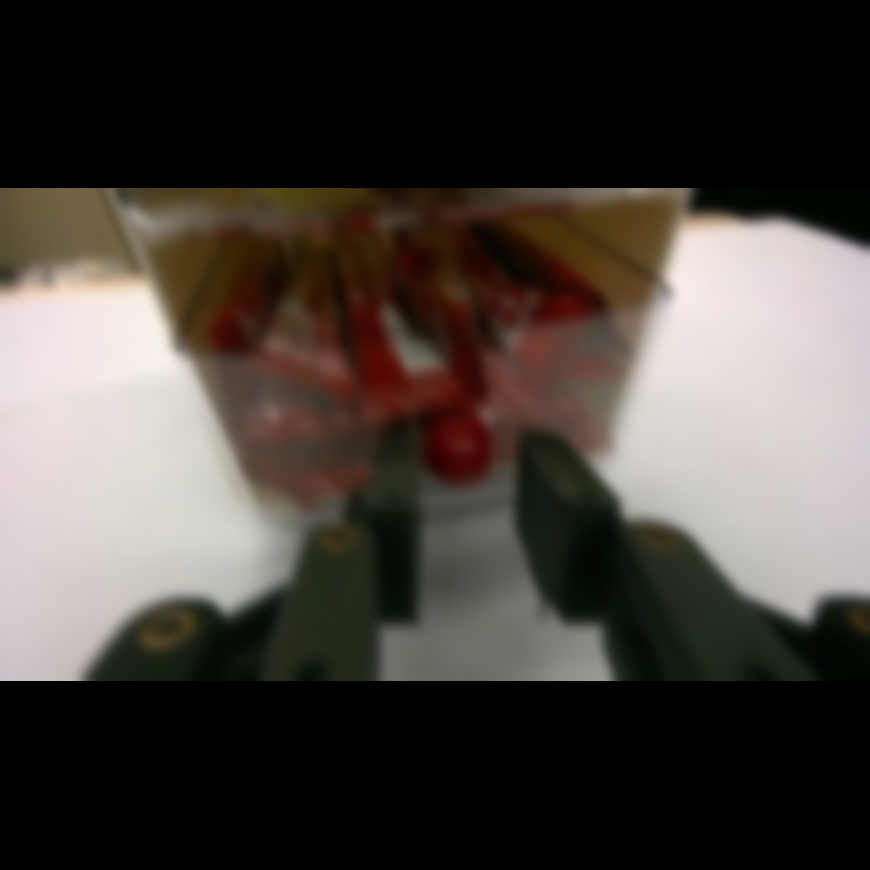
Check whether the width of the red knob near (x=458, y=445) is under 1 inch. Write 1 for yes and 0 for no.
1
